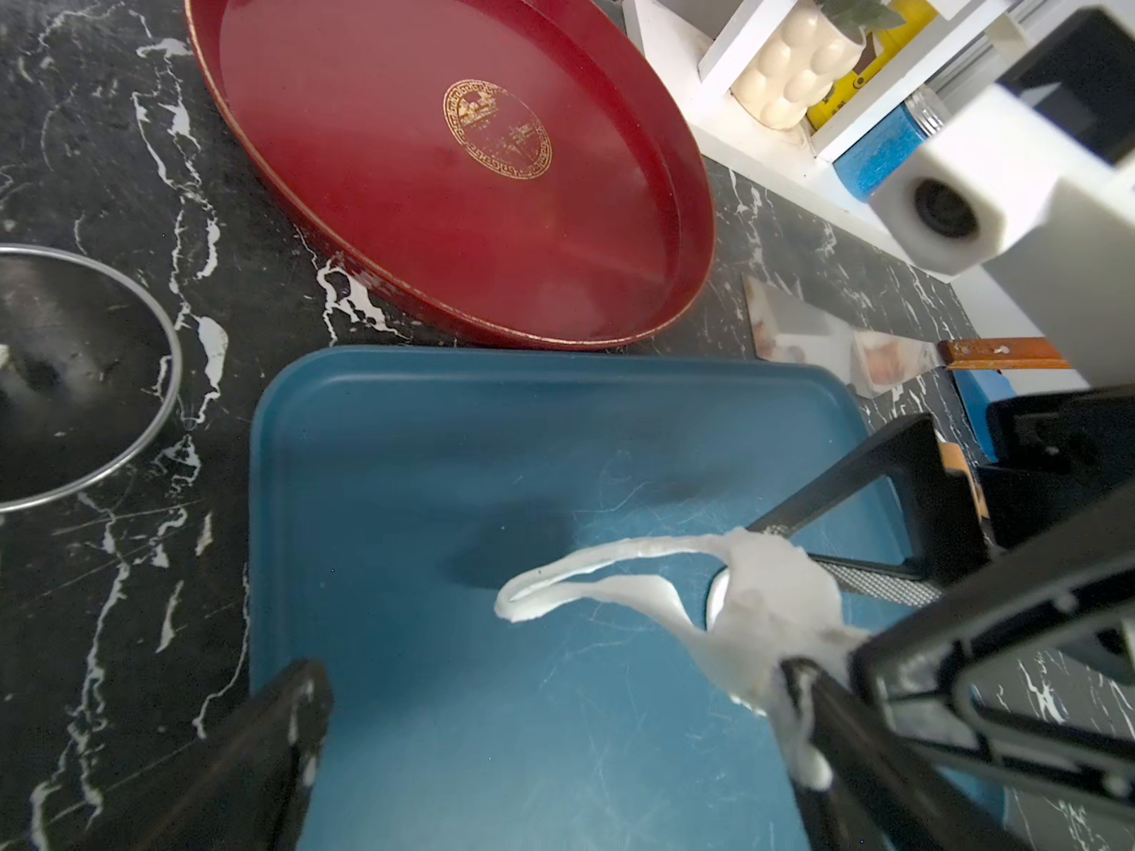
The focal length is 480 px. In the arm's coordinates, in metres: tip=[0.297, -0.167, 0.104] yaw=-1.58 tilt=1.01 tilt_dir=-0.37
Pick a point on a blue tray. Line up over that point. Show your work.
Blue tray: at (440, 468)
Going straight down, the gripper lands at: (429, 674)
Gap right in the image ≈ -0.004 m
Gap up in the image ≈ 0.072 m
Image right, in the arm's axes = (cos(yaw), sin(yaw)) = (cos(-1.58), sin(-1.58)) = (-0.009, -1.000)
Image up, in the arm's axes = (-sin(yaw), cos(yaw)) = (1.000, -0.009)
Move = gap right · image right + gap up · image up = -0.004 · (-0.009, -1.000) + 0.072 · (1.000, -0.009) = (0.072, 0.003) m
Goal = tip + move = (0.297, -0.167) + (0.072, 0.003) = (0.369, -0.164) m
Distance to move = √(0.072² + 0.003²) = 0.072 m
Lined up already (within 0.02 m)? 0.072 ≥ 0.02, so no
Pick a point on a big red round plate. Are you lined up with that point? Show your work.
Big red round plate: at (468, 137)
Going straight down, the gripper lands at: (429, 674)
Gap right in the image ≈ -0.006 m (measured parallel to the ground, though from here the point appears right of the landing spot)
Gap up in the image ≈ 0.260 m
Image right, in the arm's axes = (cos(yaw), sin(yaw)) = (cos(-1.58), sin(-1.58)) = (-0.009, -1.000)
Image up, in the arm's axes = (-sin(yaw), cos(yaw)) = (1.000, -0.009)
Move = gap right · image right + gap up · image up = -0.006 · (-0.009, -1.000) + 0.260 · (1.000, -0.009) = (0.260, 0.004) m
Goal = tip + move = (0.297, -0.167) + (0.260, 0.004) = (0.557, -0.163) m
Distance to move = √(0.260² + 0.004²) = 0.260 m
Lined up (within 0.02 m)? 0.260 ≥ 0.02, so no
